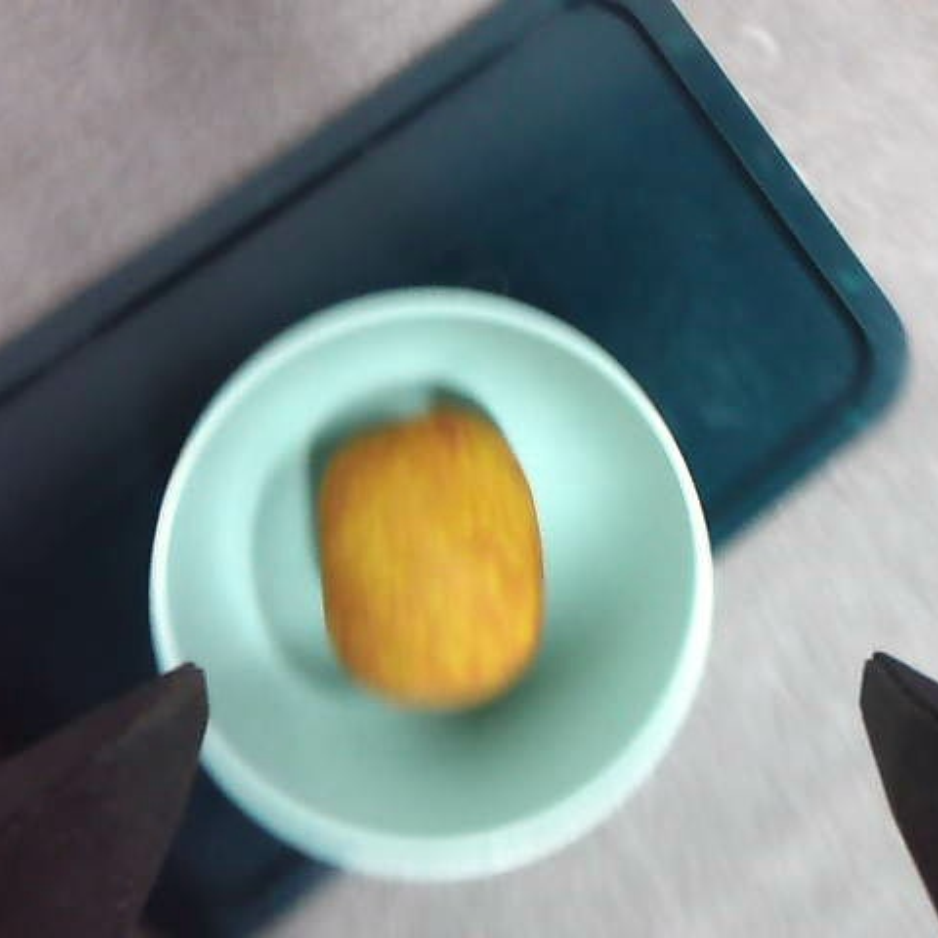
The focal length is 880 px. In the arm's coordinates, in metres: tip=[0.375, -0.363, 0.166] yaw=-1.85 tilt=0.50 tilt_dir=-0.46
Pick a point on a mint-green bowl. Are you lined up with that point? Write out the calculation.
Mint-green bowl: pixel (665, 647)
Spot straight below the gripper: (505, 641)
Gap right in the picture ≈ 0.038 m
Gap up in the picture ≈ -0.002 m
Picture right, in the arm's axes = (cos(yaw), sin(yaw)) = (cos(-1.85), sin(-1.85)) = (-0.276, -0.961)
Picture up, in the arm's axes = (-sin(yaw), cos(yaw)) = (0.961, -0.276)
Move = gap right × picture right + gap up × picture up = 0.038 × (-0.276, -0.961) + (-0.002) × (0.961, -0.276) = (-0.012, -0.036) m
Target = tip + move = (0.375, -0.363) + (-0.012, -0.036) = (0.363, -0.399) m
Length of the move = √((-0.012)² + (-0.036)²) = 0.038 m
Lined up (within 0.02 m)? 0.038 ≥ 0.02, so no
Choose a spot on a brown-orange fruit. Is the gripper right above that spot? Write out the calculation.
Brown-orange fruit: pixel (430, 554)
Spot straight below the gripper: (505, 641)
Gap right in the picture ≈ -0.018 m
Gap up in the picture ≈ 0.021 m
Picture right, in the arm's axes = (cos(yaw), sin(yaw)) = (cos(-1.85), sin(-1.85)) = (-0.276, -0.961)
Picture up, in the arm's axes = (-sin(yaw), cos(yaw)) = (0.961, -0.276)
Move = gap right × picture right + gap up × picture up = -0.018 × (-0.276, -0.961) + 0.021 × (0.961, -0.276) = (0.025, 0.012) m
Target = tip + move = (0.375, -0.363) + (0.025, 0.012) = (0.400, -0.351) m
Length of the move = √(0.025² + 0.012²) = 0.028 m
Lined up (within 0.02 m)? 0.028 ≥ 0.02, so no
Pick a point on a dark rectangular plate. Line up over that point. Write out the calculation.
Dark rectangular plate: pixel (681, 256)
Spot straight below the gripper: (505, 641)
Gap right in the picture ≈ 0.054 m
Gap up in the picture ≈ 0.111 m
Picture right, in the arm's axes = (cos(yaw), sin(yaw)) = (cos(-1.85), sin(-1.85)) = (-0.276, -0.961)
Picture up, in the arm's axes = (-sin(yaw), cos(yaw)) = (0.961, -0.276)
Move = gap right × picture right + gap up × picture up = 0.054 × (-0.276, -0.961) + 0.111 × (0.961, -0.276) = (0.092, -0.083) m
Target = tip + move = (0.375, -0.363) + (0.092, -0.083) = (0.467, -0.446) m
Length of the move = √(0.092² + (-0.083)²) = 0.124 m
Lined up before moving (within 0.02 m)? 0.124 ≥ 0.02, so no
